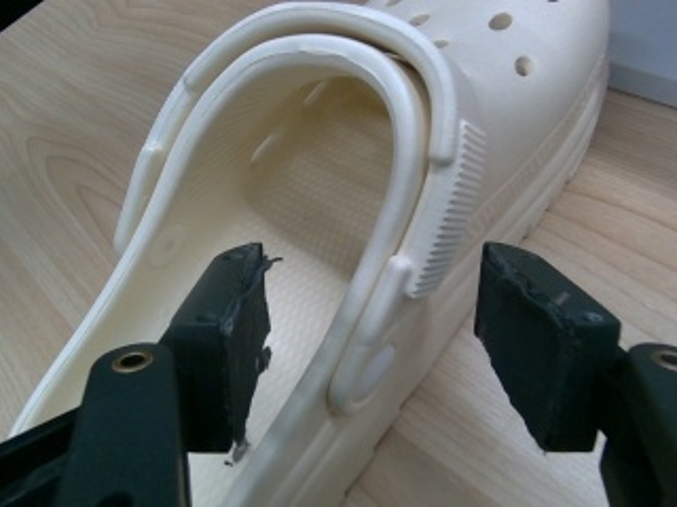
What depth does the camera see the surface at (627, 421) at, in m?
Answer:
Around 0.066 metres.
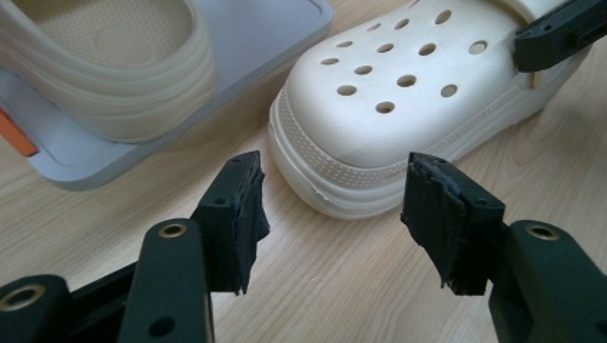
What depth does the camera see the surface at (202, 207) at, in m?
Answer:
Around 0.074 metres.
